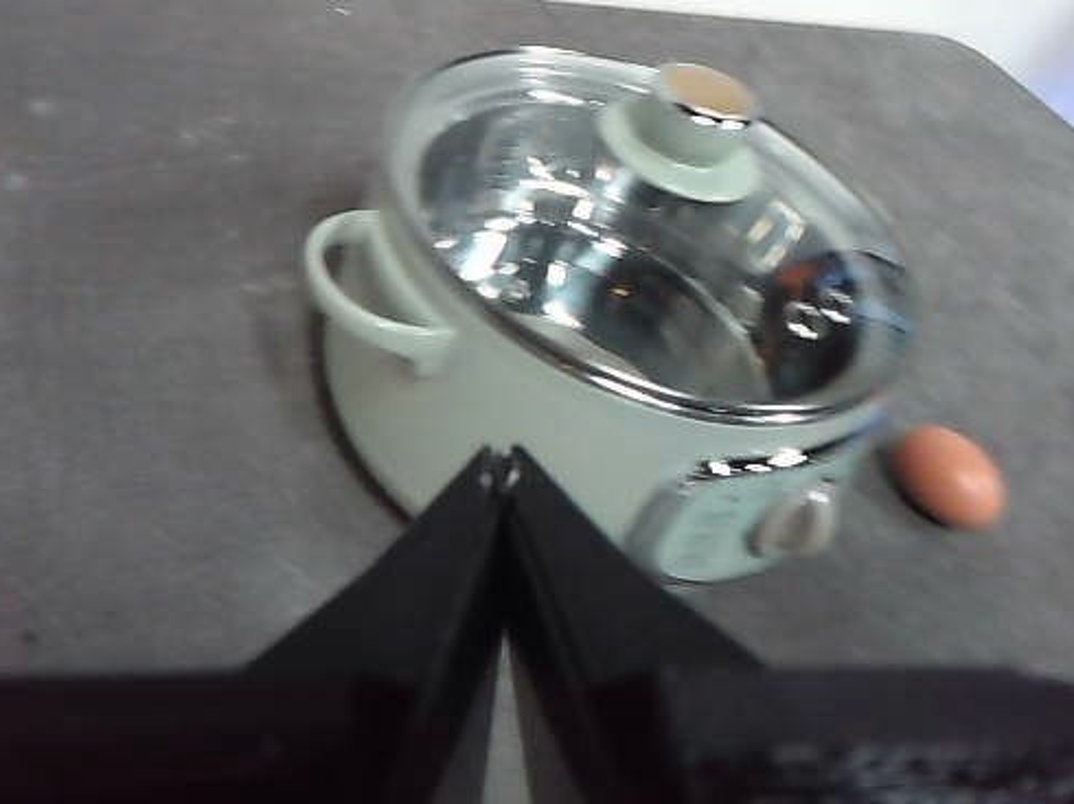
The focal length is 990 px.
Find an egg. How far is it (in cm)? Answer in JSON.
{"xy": [947, 478], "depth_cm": 51.5}
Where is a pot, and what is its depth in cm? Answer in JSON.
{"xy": [529, 412], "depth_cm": 34.7}
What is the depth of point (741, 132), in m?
0.383
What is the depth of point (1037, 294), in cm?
74.3
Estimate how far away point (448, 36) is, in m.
0.785
